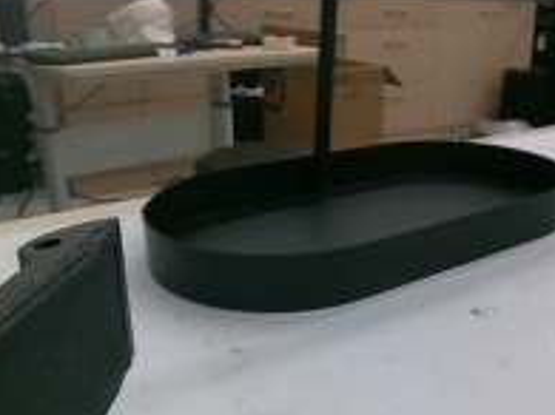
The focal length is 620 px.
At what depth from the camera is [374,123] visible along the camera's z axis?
2.523 metres

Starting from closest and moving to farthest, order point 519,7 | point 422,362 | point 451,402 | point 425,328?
point 451,402, point 422,362, point 425,328, point 519,7

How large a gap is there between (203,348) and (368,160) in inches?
10.09

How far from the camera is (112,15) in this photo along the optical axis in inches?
73.46

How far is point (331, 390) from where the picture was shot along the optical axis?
9.33 inches

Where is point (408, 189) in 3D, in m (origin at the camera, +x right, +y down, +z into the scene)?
(0.103, -0.014, 0.474)

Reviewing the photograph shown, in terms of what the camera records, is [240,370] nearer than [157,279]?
Yes

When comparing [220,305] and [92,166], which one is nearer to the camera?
[220,305]

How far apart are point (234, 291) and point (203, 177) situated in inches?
5.25

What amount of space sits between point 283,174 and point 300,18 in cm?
241.3

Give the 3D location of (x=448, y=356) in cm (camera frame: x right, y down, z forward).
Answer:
(7.2, 6.3, 25.3)

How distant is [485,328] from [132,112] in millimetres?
1848

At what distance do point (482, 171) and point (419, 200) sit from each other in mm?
78

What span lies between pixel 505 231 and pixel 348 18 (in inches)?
108.09

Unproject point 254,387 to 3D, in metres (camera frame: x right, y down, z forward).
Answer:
(-0.008, 0.070, 0.241)

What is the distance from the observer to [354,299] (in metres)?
0.304

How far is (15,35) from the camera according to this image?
1.719m

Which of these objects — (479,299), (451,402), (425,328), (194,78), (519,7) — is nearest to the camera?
(451,402)

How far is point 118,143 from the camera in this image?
1986mm

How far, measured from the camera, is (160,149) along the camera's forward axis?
2.084 m

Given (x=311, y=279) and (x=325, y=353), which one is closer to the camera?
(x=325, y=353)

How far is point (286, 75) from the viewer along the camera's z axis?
257.2 cm

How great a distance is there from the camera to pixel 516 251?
355 millimetres
